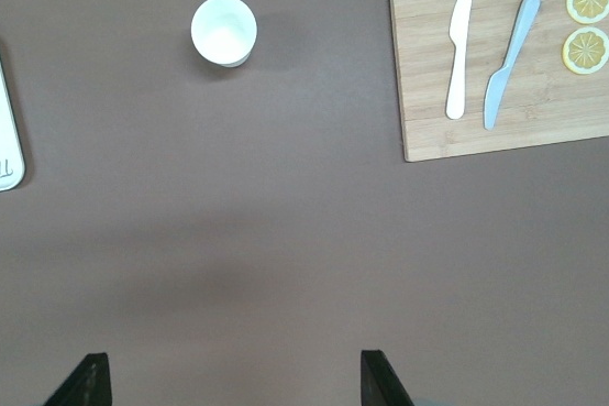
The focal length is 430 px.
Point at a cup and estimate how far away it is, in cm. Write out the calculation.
Pixel: (224, 29)
Opposite edges: (192, 19), (255, 40)
Size in pixels = sqrt((255 - 192)^2 + (40 - 19)^2) = 66 px
Real size ≈ 7.5 cm
Distance = focal length * real size / size in pixels = 430 * 7.5 / 66 = 48.9 cm
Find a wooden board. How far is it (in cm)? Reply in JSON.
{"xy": [550, 106], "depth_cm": 56.1}
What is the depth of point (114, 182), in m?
0.600
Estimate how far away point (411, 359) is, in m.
0.622
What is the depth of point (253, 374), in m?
0.632
